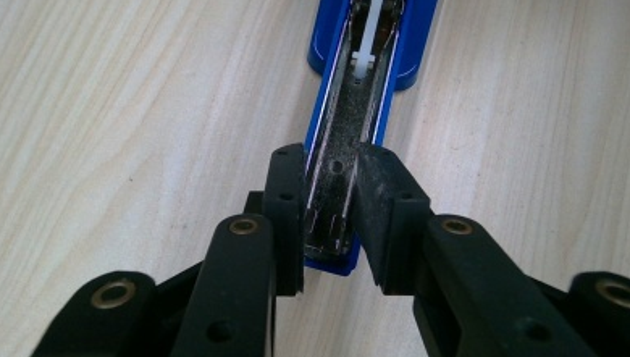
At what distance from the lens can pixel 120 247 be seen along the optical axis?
0.455 ft

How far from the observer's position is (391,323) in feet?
0.433

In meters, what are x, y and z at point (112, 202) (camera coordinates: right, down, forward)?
(-0.084, 0.010, 0.143)

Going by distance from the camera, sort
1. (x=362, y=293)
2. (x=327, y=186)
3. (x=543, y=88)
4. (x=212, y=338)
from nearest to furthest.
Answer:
(x=212, y=338)
(x=327, y=186)
(x=362, y=293)
(x=543, y=88)

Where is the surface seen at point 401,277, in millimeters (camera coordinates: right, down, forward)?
(20, 23, 81)

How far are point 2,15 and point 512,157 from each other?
0.247m

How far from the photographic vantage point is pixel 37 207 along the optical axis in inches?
5.61

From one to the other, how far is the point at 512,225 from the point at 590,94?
7.2cm

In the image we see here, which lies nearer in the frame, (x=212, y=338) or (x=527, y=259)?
(x=212, y=338)

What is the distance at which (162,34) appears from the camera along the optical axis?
0.536ft

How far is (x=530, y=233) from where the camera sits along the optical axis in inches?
5.53

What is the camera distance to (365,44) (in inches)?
4.59

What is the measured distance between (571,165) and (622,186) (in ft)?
0.070

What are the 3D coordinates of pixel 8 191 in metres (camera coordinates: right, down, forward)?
(-0.129, 0.005, 0.144)

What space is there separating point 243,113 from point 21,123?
0.099m

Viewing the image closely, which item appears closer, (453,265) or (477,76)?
(453,265)

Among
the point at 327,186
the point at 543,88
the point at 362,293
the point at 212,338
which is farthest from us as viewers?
the point at 543,88

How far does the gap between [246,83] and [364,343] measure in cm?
11.8

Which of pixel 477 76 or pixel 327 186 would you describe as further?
pixel 477 76

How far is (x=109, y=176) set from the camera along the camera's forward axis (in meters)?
0.146

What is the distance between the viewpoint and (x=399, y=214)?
0.076 metres

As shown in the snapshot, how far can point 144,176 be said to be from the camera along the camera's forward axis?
0.146 m

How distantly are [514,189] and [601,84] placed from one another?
0.216 ft
